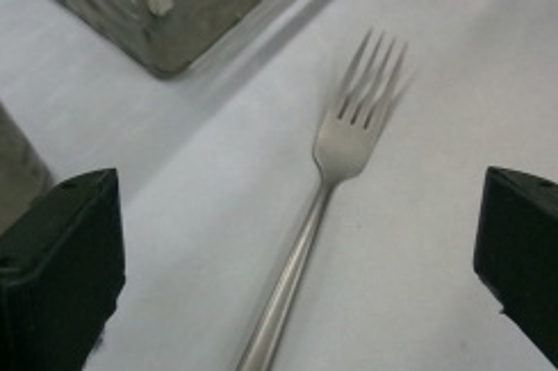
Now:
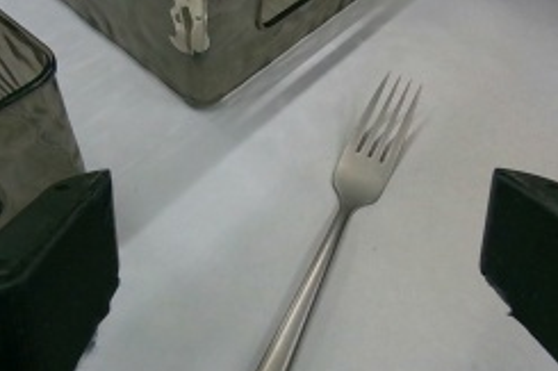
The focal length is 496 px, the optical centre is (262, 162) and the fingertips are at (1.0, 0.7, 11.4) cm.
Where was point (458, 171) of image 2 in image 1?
[449, 133]
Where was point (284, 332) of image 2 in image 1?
[266, 322]
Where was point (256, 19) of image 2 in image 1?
out of view
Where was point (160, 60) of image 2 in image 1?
[117, 28]
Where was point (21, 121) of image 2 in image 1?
out of view
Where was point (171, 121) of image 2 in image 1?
[136, 96]
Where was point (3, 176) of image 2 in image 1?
out of view
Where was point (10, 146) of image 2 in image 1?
out of view
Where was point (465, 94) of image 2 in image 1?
[456, 43]
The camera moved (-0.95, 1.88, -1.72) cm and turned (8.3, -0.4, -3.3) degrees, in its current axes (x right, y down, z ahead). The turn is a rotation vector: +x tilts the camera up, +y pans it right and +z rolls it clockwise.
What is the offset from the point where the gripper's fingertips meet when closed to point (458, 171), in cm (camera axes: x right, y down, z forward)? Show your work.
In image 1: (449, 133)
Lens distortion: small
Without the rotation = (449, 133) rotated by (-8.3, 0.4, 3.3) degrees = (453, 216)
Parallax in y = 216 - 171 = 45 px
Pixels from centre = 216 - 162 = 54 px
Depth = (focal length · move down - pixels from centre · move ahead) / parallax = (496 · 1.88 - 54 · (-1.72)) / 45 = (932.48 - (-92.88)) / 45 = 1025.36 / 45 = 22.8 cm
Right of the camera = (x - centre x) · depth / focal length = (458 - 262) · 22.8 / 496 = 9.0 cm
Down from the camera = (y - centre y) · depth / focal length = (171 - 162) · 22.8 / 496 = 0.4 cm
Offset = (right, down, depth) - fingertips = (9.0, 0.4, 22.8) - (1.0, 0.7, 11.4) = (8.0, -0.3, 11.4) cm
Is that point where the fingertips would close? no
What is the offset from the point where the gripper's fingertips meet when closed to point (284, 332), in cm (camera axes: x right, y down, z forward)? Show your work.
In image 1: (266, 322)
Lens distortion: small
Without the rotation = (266, 322) rotated by (-8.3, 0.4, 3.3) degrees = (258, 406)
Parallax in y = 406 - 332 = 74 px
Pixels from centre = 406 - 162 = 244 px
Depth = (focal length · move down - pixels from centre · move ahead) / parallax = (496 · 1.88 - 244 · (-1.72)) / 74 = (932.48 - (-419.68)) / 74 = 1352.16 / 74 = 18.3 cm
Right of the camera = (x - centre x) · depth / focal length = (284 - 262) · 18.3 / 496 = 0.8 cm
Down from the camera = (y - centre y) · depth / focal length = (332 - 162) · 18.3 / 496 = 6.3 cm
Offset = (right, down, depth) - fingertips = (0.8, 6.3, 18.3) - (1.0, 0.7, 11.4) = (-0.2, 5.6, 6.9) cm
Is that point where the fingertips would close? no
